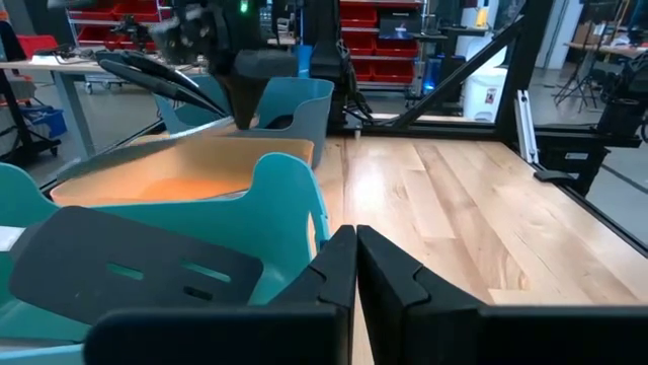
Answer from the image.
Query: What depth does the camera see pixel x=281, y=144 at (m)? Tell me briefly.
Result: Its depth is about 0.46 m.
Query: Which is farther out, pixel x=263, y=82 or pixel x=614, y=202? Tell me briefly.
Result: Looks like pixel x=614, y=202.
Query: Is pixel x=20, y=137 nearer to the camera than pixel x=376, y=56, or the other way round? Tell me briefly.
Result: It's pixel x=20, y=137.
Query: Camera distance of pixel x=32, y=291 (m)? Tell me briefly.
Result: I'd estimate 0.18 m.
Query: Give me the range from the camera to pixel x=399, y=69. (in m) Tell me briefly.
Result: It's 3.71 m away.
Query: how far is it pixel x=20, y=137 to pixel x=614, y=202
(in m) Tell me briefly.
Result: It comes to 4.01 m.
